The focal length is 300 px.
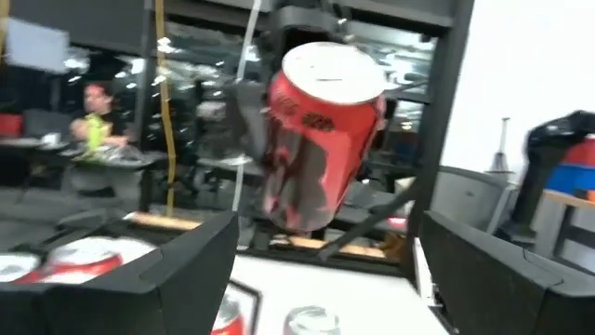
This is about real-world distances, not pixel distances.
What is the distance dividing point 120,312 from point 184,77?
11.693ft

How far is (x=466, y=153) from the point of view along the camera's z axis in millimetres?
3137

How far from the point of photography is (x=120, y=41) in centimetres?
282.5

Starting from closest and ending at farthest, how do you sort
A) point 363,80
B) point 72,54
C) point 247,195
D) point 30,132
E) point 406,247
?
point 363,80
point 406,247
point 247,195
point 30,132
point 72,54

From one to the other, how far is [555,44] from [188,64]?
371.6 cm

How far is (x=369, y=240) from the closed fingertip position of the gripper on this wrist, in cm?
90.2

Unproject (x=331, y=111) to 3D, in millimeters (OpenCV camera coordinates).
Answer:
(15, -30, 150)

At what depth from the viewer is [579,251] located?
2123 millimetres

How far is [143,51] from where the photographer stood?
2880 millimetres

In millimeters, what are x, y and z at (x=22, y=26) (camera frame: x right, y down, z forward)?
(-2268, -1178, 2444)

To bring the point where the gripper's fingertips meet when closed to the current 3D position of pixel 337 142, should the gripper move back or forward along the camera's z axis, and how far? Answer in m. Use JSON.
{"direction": "forward", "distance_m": 0.050}

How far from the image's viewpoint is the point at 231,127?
253 mm

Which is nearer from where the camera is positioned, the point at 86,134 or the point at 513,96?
the point at 86,134

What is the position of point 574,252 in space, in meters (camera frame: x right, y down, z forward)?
(1.986, 0.594, 2.162)

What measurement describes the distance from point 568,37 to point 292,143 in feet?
13.081

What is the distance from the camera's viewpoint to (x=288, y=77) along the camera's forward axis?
15.3 cm

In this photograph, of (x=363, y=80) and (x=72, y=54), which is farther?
(x=72, y=54)

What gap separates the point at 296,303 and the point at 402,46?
3575 mm

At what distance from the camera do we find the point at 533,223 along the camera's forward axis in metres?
0.722

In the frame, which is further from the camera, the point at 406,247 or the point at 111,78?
the point at 111,78

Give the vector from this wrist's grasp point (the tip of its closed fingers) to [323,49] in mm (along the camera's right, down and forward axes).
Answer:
(3, -88, 61)

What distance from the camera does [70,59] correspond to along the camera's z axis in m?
2.786

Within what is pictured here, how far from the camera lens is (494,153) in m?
3.130

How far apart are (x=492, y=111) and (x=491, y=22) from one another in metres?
0.865

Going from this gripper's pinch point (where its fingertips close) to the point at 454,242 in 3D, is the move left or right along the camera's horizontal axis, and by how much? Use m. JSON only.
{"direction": "right", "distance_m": 0.034}

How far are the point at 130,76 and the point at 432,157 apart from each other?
10.284 feet

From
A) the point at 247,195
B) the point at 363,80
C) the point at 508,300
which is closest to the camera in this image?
the point at 508,300
